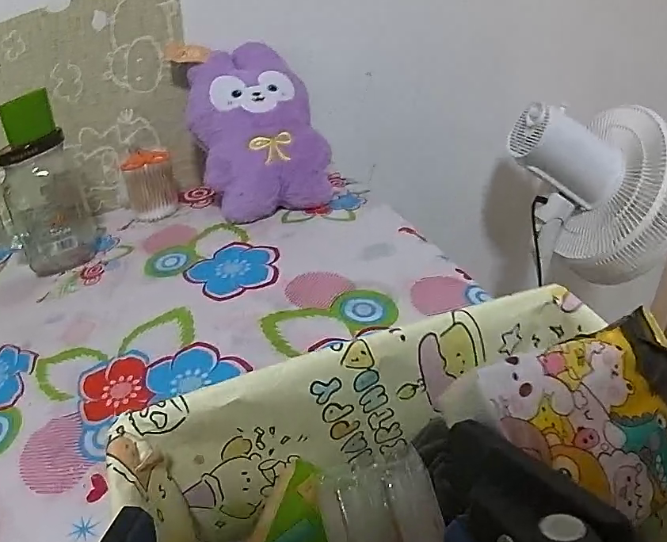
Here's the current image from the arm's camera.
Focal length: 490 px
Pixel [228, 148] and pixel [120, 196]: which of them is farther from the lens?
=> Pixel [120, 196].
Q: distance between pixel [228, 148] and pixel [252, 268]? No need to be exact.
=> 147 millimeters.
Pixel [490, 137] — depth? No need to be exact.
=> 740 millimeters.
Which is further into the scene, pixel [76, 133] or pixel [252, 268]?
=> Pixel [76, 133].
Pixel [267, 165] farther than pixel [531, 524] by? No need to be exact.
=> 413 millimeters.
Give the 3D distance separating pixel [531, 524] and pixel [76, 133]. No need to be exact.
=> 599 millimeters.
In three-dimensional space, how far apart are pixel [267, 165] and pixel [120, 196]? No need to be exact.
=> 219 millimeters.
